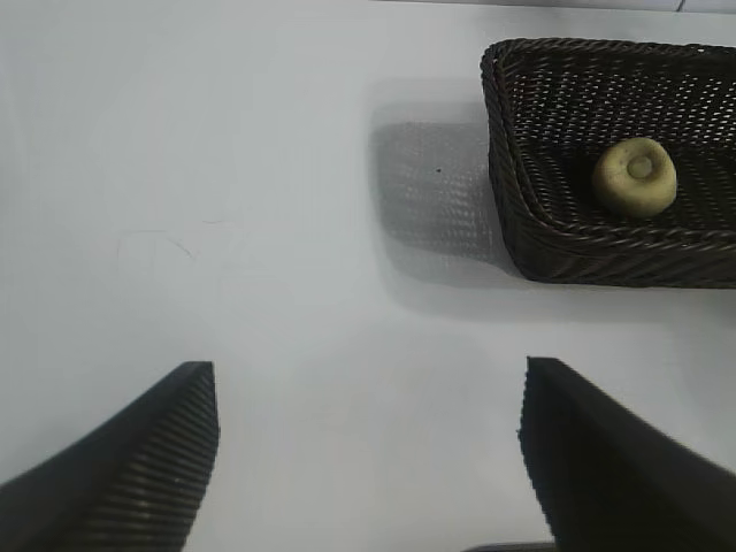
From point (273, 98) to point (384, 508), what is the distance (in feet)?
1.21

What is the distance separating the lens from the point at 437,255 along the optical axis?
1.474 feet

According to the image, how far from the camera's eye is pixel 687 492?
2.91 inches

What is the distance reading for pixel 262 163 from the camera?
49.2cm

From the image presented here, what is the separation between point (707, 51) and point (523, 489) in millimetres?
364

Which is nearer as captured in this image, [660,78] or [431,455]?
[431,455]

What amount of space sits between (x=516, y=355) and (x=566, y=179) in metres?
0.17

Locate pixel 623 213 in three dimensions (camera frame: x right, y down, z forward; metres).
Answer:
(0.194, -0.038, 0.466)

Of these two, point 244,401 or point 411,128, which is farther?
point 411,128

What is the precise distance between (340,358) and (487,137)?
0.856 ft

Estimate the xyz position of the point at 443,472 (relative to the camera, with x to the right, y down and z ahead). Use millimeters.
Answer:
(40, 124, 351)

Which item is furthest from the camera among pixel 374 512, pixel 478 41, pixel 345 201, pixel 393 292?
pixel 478 41

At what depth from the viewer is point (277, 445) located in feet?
1.15

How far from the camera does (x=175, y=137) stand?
1.645 ft

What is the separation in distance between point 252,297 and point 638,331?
27.3 cm

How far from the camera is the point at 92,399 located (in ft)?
1.17

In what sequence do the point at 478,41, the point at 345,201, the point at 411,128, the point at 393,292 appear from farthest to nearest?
the point at 478,41, the point at 411,128, the point at 345,201, the point at 393,292

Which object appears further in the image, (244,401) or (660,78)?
(660,78)

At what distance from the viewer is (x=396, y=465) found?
0.35 meters

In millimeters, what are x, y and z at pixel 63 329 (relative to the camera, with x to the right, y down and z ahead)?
(-200, 44, 384)

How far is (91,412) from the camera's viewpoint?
35.3 cm

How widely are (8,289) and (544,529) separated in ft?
1.21

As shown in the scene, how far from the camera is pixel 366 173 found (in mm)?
496
